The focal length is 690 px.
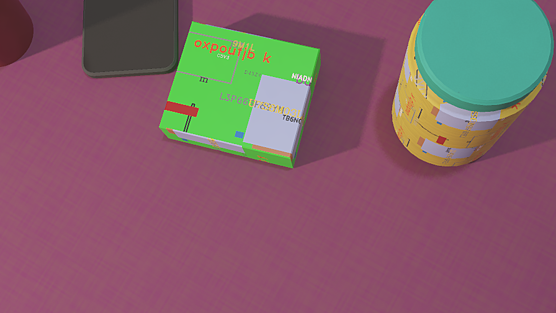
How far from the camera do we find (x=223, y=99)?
0.454 m

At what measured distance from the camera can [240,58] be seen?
45.9cm

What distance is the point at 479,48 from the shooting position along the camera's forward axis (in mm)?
342

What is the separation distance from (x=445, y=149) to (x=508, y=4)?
10.1 cm

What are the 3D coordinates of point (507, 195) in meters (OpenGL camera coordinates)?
(0.151, -0.026, -0.452)

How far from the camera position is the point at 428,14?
1.144 feet

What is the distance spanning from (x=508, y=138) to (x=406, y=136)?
76 millimetres

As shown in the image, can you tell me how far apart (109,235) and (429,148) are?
221 millimetres

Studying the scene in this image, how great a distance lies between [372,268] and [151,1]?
24.5 cm

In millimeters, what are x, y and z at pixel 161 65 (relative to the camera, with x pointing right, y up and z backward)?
(-82, 64, -485)

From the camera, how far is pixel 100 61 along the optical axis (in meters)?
0.490

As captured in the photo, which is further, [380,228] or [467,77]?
[380,228]

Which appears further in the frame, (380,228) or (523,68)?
(380,228)

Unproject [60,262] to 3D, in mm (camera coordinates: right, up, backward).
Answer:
(-147, -72, -466)

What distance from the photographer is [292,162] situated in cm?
45.6

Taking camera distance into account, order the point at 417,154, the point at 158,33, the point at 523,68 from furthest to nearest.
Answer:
the point at 158,33 > the point at 417,154 > the point at 523,68

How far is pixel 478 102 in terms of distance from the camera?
33.7 cm

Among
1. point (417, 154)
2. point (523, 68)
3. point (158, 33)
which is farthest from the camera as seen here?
point (158, 33)

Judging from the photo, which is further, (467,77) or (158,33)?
(158,33)

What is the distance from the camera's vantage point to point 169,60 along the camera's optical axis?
486 millimetres

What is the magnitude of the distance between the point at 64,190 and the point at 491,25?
0.301 meters

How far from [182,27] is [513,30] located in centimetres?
24.6

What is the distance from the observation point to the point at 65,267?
18.29 inches
